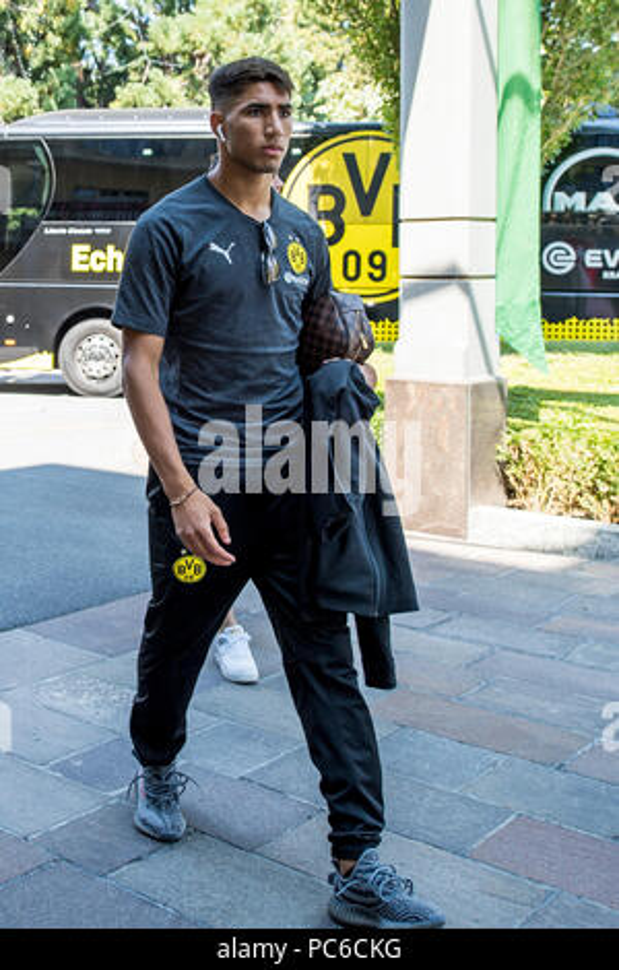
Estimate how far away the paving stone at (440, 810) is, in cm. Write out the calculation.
Edge pixels: (386, 779), (508, 819)
Real span: about 35.1 cm
Span in pixels = sqrt((508 - 386)^2 + (819 - 779)^2) = 128 px
Focal length: about 1220 px
Depth = focal length * real span / span in pixels = 1220 * 35.1 / 128 = 334.5 cm
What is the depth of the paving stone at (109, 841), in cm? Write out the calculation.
Edge pixels: (37, 839), (165, 846)
Real span: about 33.0 cm
Span in pixels = sqrt((165 - 37)^2 + (846 - 839)^2) = 128 px
Depth = focal length * real span / span in pixels = 1220 * 33.0 / 128 = 314.5 cm
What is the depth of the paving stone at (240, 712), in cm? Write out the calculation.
Edge pixels: (192, 702), (301, 725)
Real span: about 37.8 cm
Span in pixels = sqrt((301 - 192)^2 + (725 - 702)^2) = 111 px
Depth = focal length * real span / span in pixels = 1220 * 37.8 / 111 = 415.5 cm
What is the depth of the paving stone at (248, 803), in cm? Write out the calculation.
Edge pixels: (187, 769), (311, 818)
Real span: about 36.7 cm
Span in pixels = sqrt((311 - 187)^2 + (818 - 769)^2) = 133 px
Depth = focal length * real span / span in pixels = 1220 * 36.7 / 133 = 336.6 cm
